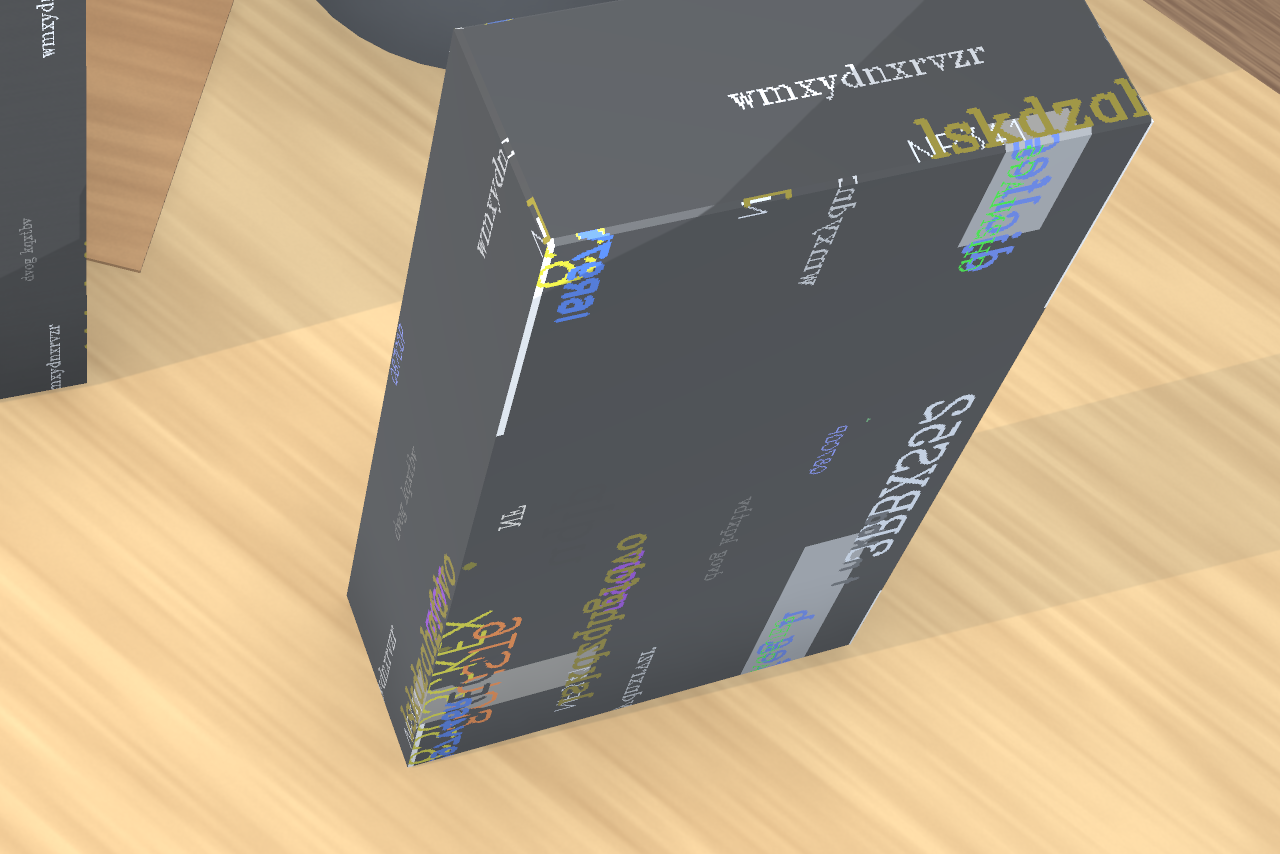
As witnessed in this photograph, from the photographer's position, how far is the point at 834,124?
348mm

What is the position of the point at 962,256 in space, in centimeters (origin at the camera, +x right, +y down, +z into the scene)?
(4.9, -2.6, 37.5)

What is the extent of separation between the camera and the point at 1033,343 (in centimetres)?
55.4

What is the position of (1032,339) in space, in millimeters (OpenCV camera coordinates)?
(87, -19, 554)

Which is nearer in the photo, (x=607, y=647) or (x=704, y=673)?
(x=607, y=647)

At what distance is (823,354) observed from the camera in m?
0.386

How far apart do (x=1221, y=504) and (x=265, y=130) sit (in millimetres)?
223

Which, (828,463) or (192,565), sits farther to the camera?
(192,565)

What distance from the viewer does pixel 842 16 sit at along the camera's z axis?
35.9cm

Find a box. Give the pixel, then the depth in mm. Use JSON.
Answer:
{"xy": [706, 333], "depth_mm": 366}

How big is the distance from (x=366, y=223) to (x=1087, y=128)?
21.8cm

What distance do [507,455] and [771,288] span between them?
0.159 ft

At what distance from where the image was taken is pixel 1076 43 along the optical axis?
36.5 centimetres

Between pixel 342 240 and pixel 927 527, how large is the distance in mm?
139

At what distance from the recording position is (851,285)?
37.0 centimetres

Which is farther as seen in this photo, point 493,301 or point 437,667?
point 437,667

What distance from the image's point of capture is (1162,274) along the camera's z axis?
1.873 feet

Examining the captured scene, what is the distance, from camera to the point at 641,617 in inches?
17.78
